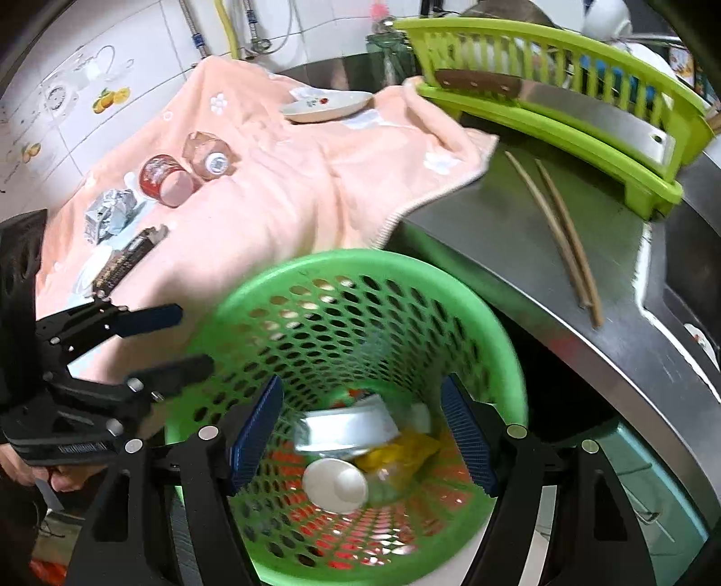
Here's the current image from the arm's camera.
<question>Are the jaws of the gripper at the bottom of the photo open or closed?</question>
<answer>The gripper's jaws are open.</answer>
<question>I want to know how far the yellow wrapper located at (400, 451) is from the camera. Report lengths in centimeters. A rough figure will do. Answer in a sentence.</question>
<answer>I'd estimate 32 centimeters.</answer>
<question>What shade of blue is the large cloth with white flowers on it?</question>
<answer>It isn't blue; it's pink.</answer>
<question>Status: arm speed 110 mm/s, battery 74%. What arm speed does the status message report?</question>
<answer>The reported arm speed is 110 mm/s.</answer>
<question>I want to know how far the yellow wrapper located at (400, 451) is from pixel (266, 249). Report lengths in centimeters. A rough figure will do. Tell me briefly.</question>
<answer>Approximately 28 centimeters.</answer>
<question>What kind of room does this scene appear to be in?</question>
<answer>It appears to be in a kitchen.</answer>
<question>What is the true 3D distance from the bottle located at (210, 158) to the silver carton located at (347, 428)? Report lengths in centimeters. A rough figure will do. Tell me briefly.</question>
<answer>Somewhere around 41 centimeters.</answer>
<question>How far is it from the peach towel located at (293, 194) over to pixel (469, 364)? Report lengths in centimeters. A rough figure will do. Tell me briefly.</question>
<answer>Roughly 22 centimeters in a straight line.</answer>
